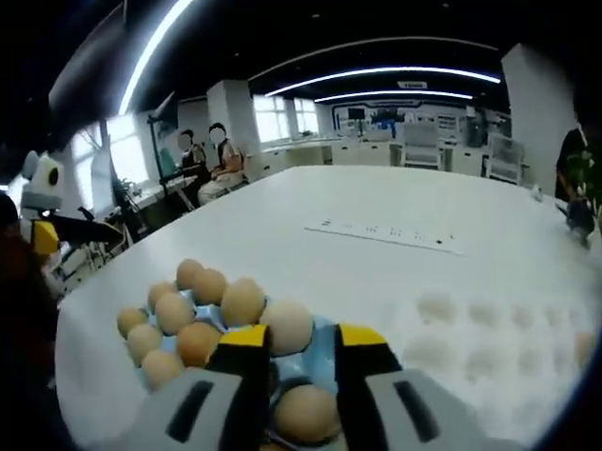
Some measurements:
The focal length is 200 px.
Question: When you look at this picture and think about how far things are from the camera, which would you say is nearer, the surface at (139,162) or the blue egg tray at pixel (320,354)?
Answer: blue egg tray at pixel (320,354)

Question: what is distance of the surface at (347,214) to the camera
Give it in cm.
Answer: 38.7

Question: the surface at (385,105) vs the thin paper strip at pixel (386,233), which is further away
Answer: surface at (385,105)

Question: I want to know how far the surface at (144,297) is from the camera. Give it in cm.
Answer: 22.8

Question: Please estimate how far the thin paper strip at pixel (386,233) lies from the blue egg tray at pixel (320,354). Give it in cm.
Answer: 22.9

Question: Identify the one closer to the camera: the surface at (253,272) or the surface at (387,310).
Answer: surface at (387,310)

